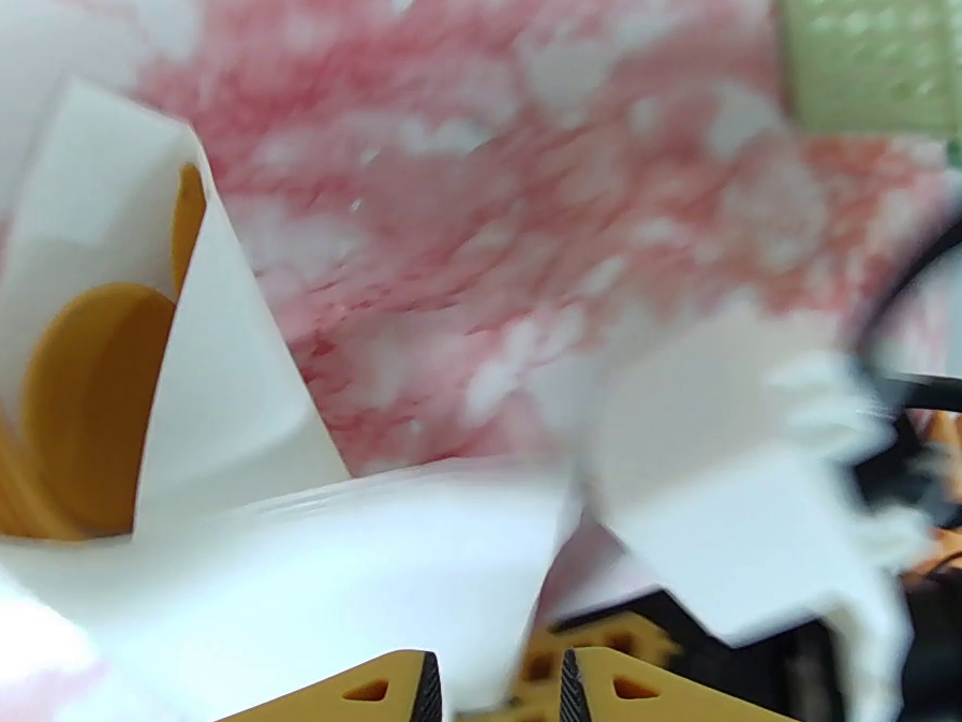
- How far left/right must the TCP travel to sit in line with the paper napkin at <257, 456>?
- Roughly 3.9 cm to the left.
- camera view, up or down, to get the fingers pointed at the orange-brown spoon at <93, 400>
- The gripper should go up.
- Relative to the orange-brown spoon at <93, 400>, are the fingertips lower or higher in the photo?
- In the photo, the fingertips appear lower than the orange-brown spoon at <93, 400>.
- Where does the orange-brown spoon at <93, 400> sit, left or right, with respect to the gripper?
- Left, as far as I can tell.
